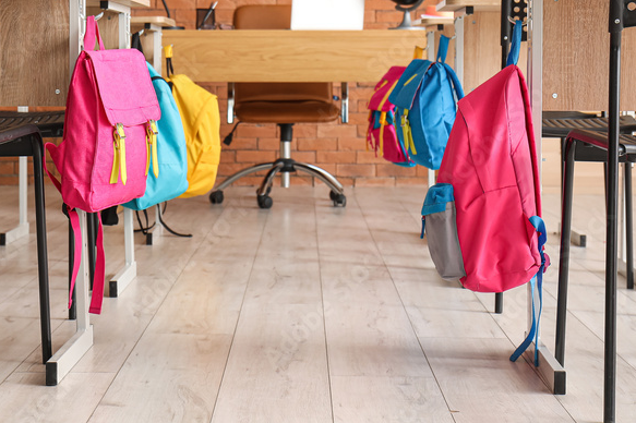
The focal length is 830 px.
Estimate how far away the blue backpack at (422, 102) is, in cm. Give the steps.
Opposite edges: (446, 36), (402, 164)
True size ≈ 39.8 cm
Size in pixels = √((446 - 402)² + (164 - 36)²) = 135 px
Distance = focal length · true size / size in pixels = 830 · 39.8 / 135 = 244.7 cm
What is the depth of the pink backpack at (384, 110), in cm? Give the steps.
Opposite edges: (396, 65), (404, 166)
True size ≈ 32.2 cm
Size in pixels = √((404 - 396)² + (166 - 65)²) = 101 px
Distance = focal length · true size / size in pixels = 830 · 32.2 / 101 = 264.6 cm
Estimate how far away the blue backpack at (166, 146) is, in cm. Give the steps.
Opposite edges: (151, 64), (125, 207)
True size ≈ 34.9 cm
Size in pixels = √((151 - 125)² + (207 - 64)²) = 145 px
Distance = focal length · true size / size in pixels = 830 · 34.9 / 145 = 199.8 cm
